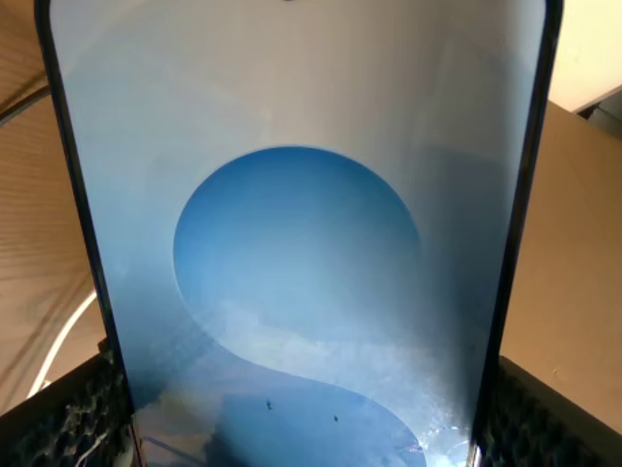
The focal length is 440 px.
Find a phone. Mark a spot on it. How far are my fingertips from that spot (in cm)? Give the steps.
Where the fingertips would meet: at (300, 379), depth ≈ 9.5 cm
Phone: at (299, 116), depth ≈ 6.7 cm
Ahead = object depth − fingertip depth = 6.7 − 9.5 = -2.8 cm
Right of the fingertips ≈ 0.0 cm
Down from the fingertips ≈ -5.0 cm
Distance = √(ahead² + right² + down²) = √((-2.8)² + 0.0² + (-5.0)²) = 5.7 cm
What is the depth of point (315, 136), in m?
0.068
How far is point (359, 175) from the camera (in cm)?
7.0
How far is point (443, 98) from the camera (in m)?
0.065
